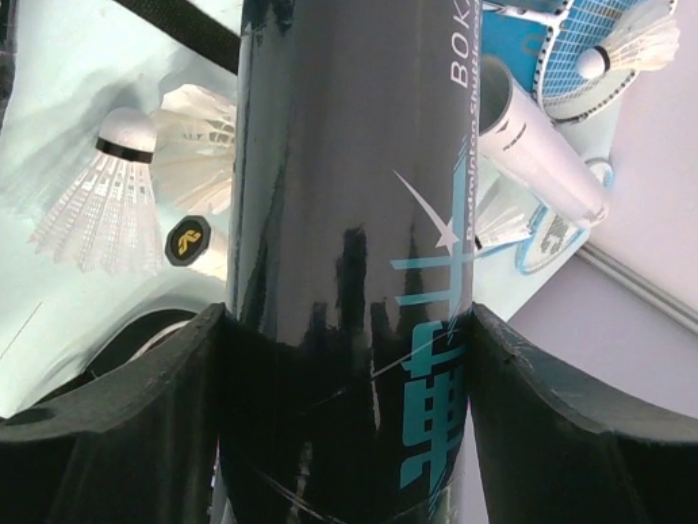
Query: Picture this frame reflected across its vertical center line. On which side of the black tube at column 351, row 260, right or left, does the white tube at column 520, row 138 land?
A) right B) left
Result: B
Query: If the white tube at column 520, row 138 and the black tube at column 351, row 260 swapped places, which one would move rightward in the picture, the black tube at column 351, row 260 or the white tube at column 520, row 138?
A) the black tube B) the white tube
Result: A
